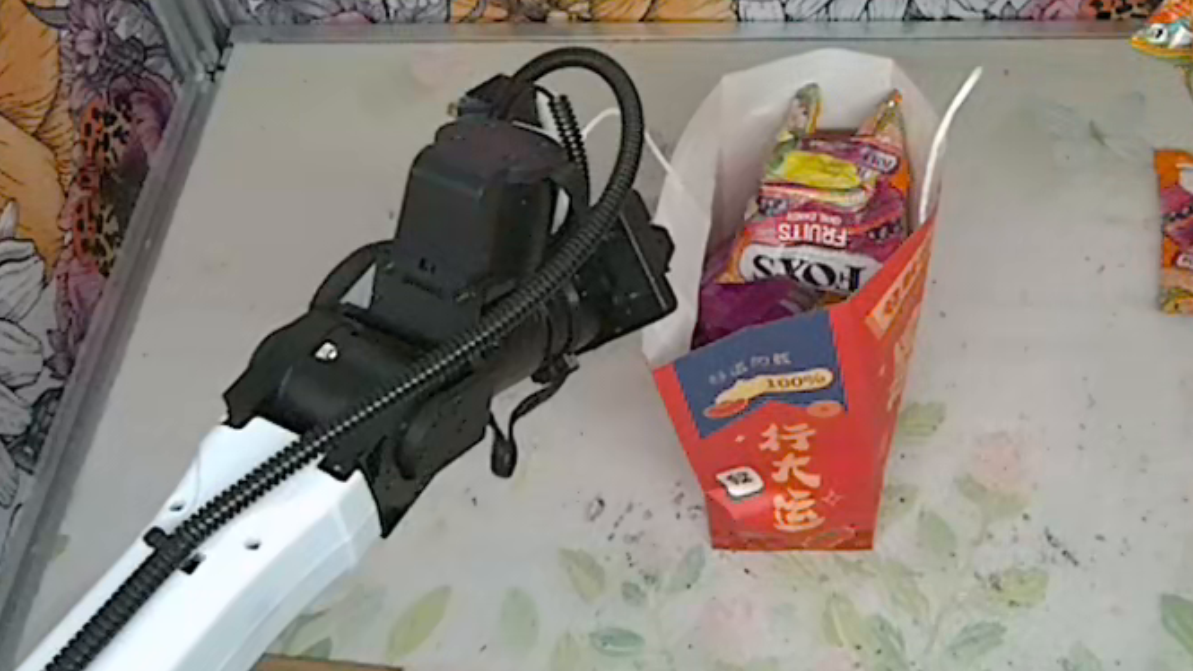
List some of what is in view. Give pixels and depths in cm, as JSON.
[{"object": "red white paper bag", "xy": [788, 431], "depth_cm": 81.5}, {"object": "colourful candy snack bag", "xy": [829, 205], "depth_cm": 85.7}, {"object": "purple snack bag", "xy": [722, 304], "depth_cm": 89.6}]
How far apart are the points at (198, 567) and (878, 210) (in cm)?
46.9
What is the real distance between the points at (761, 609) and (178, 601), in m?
0.497
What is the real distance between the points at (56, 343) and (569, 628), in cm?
47.4
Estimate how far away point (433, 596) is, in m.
0.905
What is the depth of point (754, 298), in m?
0.892
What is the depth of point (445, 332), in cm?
57.3
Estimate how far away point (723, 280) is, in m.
0.887
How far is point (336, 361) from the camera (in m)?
0.539
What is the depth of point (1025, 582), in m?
0.914
